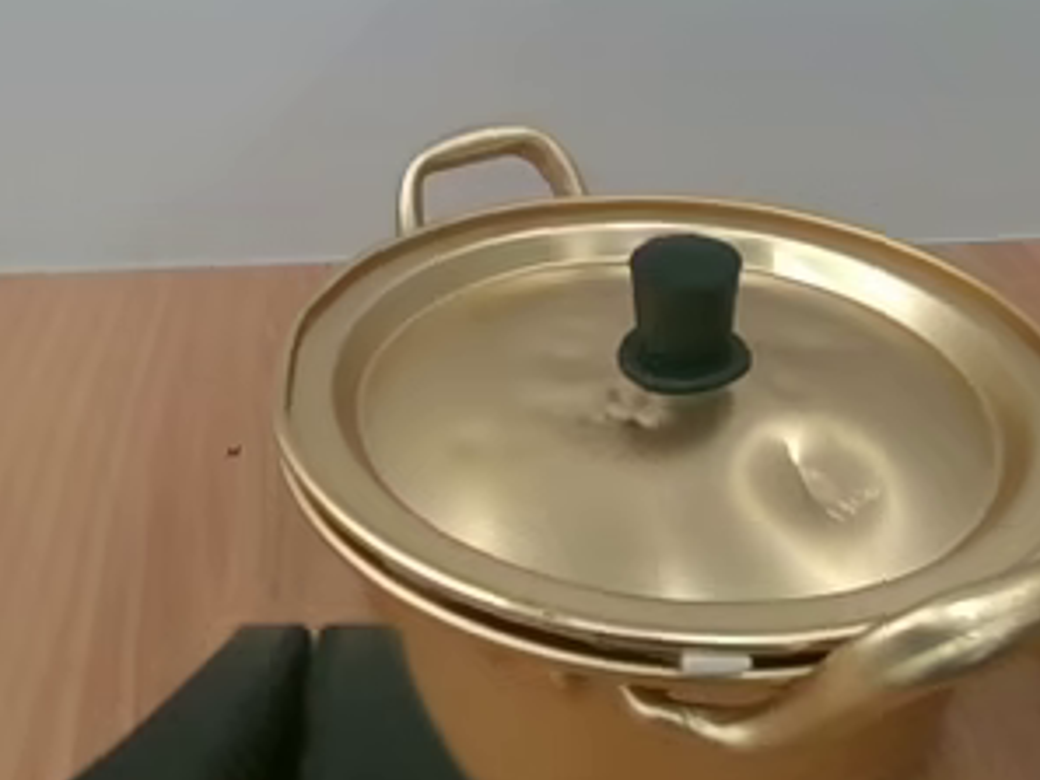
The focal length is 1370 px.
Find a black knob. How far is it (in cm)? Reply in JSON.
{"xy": [684, 348], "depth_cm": 27.6}
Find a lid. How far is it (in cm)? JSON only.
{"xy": [635, 421], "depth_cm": 27.1}
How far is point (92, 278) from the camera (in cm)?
48.7
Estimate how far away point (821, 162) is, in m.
0.484
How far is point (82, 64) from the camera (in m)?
0.452
